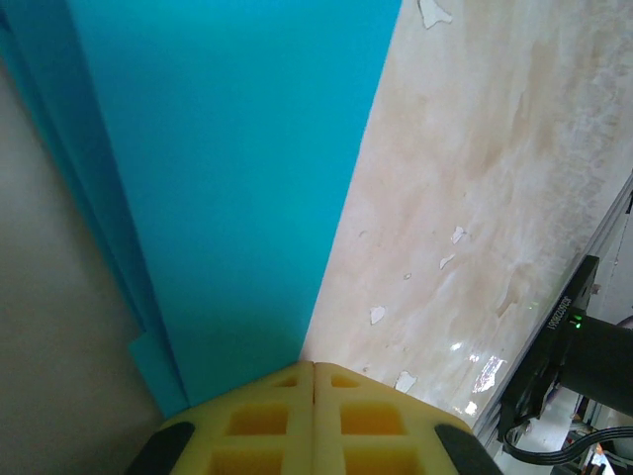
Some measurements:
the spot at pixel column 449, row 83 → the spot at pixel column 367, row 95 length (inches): 1.7
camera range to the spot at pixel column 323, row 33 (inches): 2.5
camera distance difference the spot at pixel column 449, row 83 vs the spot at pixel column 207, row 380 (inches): 1.5
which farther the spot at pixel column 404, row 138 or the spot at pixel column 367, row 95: spot at pixel column 404, row 138
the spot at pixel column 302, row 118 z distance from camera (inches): 2.6
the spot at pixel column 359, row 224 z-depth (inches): 3.7
